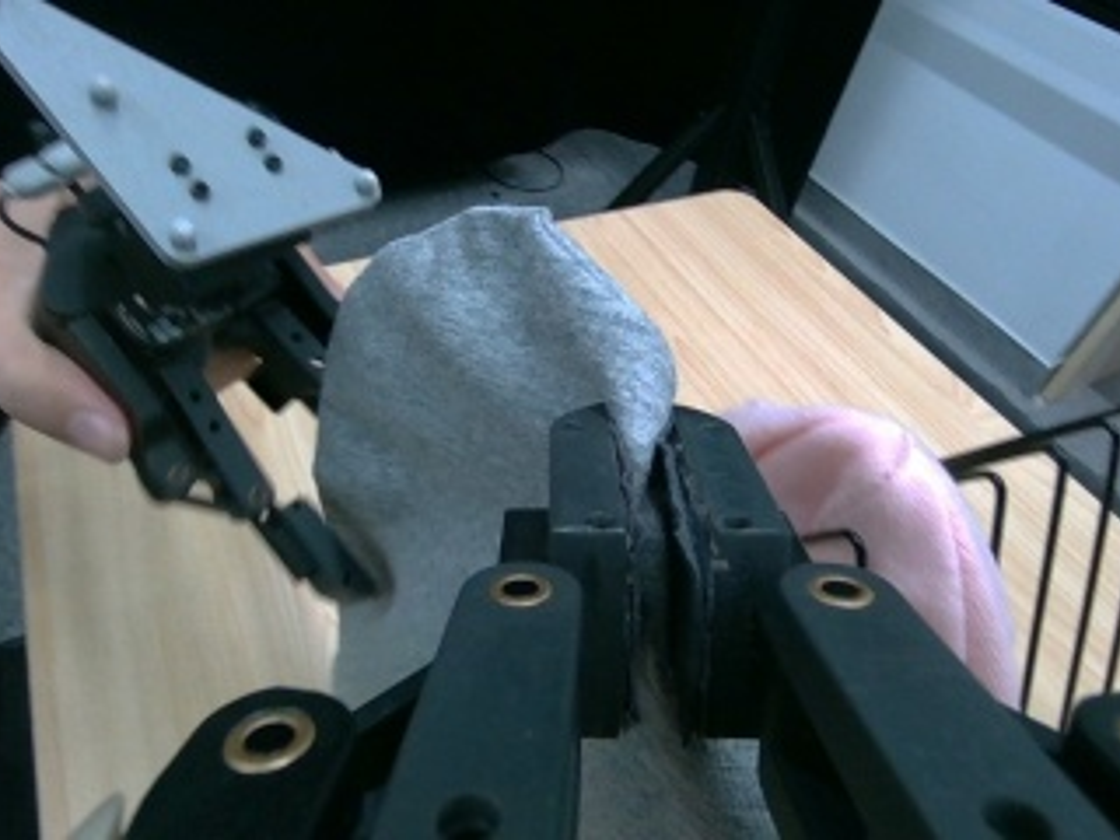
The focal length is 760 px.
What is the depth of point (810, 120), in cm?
148.0
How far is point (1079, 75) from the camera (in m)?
1.26
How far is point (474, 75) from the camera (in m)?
1.54
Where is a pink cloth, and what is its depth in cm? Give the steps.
Location: (855, 477)
Edges: (757, 404), (1011, 613)
Size in pixels = sqrt((1011 - 757)^2 + (613 - 404)^2) = 329 px
True size ≈ 9.7 cm
Depth = focal length * true size / size in pixels = 760 * 9.7 / 329 = 22.4 cm
